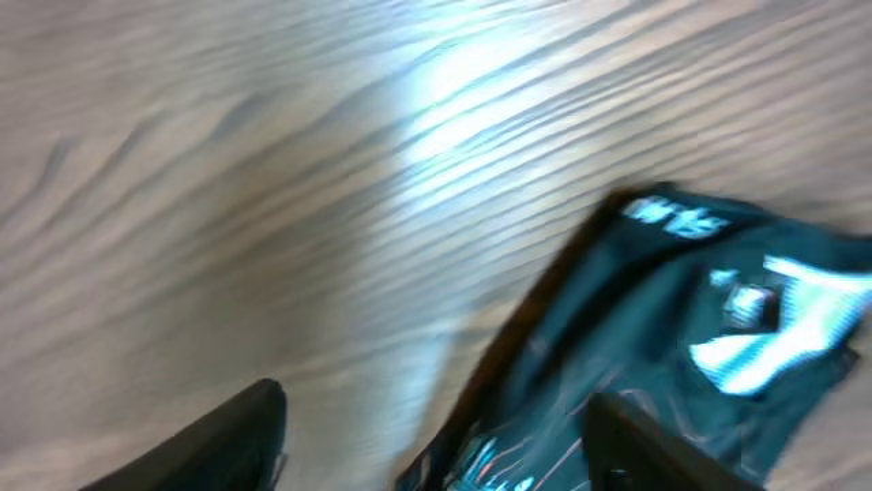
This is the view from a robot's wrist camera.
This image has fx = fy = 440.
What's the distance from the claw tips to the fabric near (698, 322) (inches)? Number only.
6

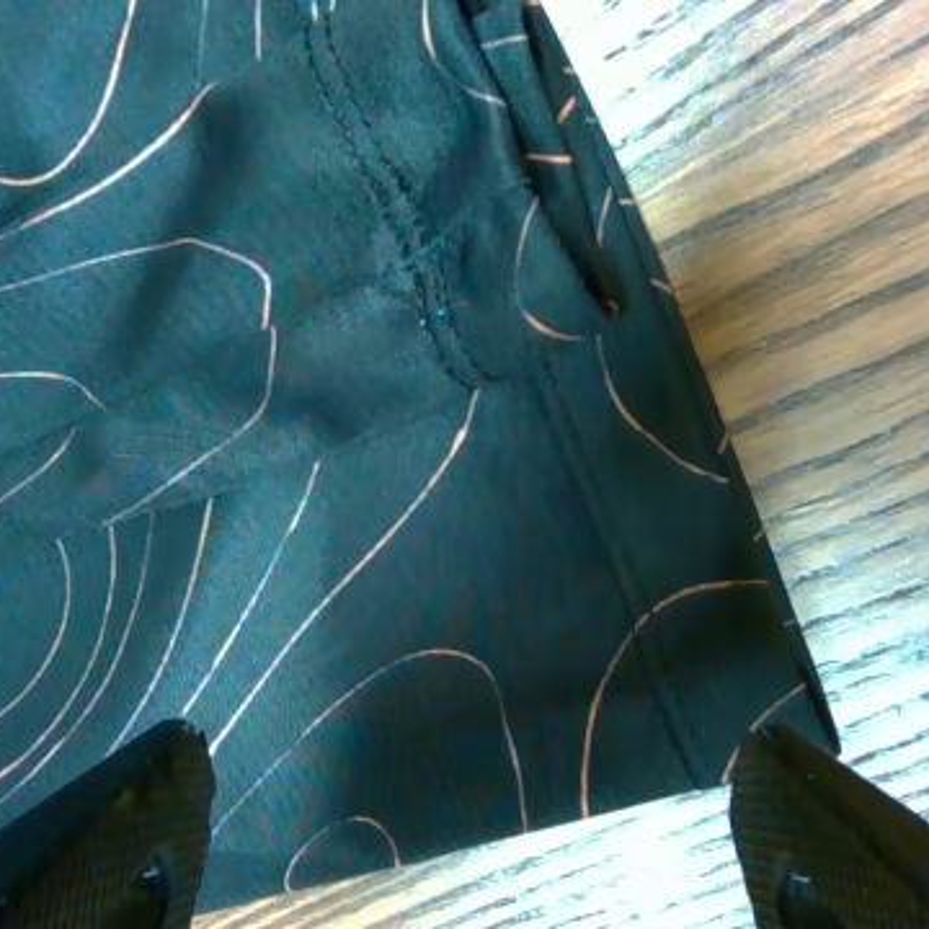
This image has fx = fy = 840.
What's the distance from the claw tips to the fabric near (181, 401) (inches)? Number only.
3

